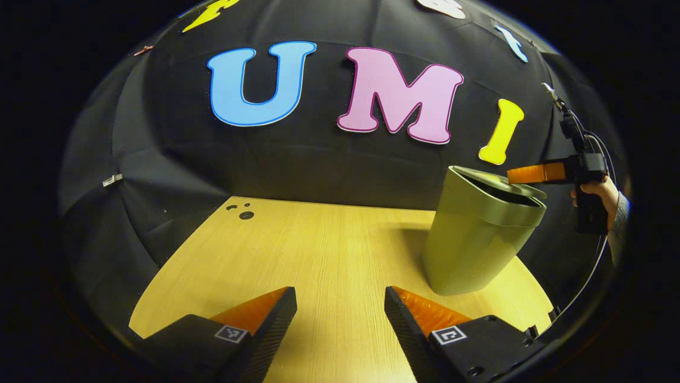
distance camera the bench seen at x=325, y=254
From the look of it, the bench seen at x=325, y=254 is 466 millimetres from the camera.
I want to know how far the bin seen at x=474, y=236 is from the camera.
The z-distance from the camera to the bin seen at x=474, y=236 is 261 millimetres.
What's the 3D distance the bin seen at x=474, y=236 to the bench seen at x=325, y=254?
The distance separating the bin seen at x=474, y=236 and the bench seen at x=325, y=254 is roughly 353 millimetres.
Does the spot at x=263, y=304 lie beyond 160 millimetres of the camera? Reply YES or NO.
NO
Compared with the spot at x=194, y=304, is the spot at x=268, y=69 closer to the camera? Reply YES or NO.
NO
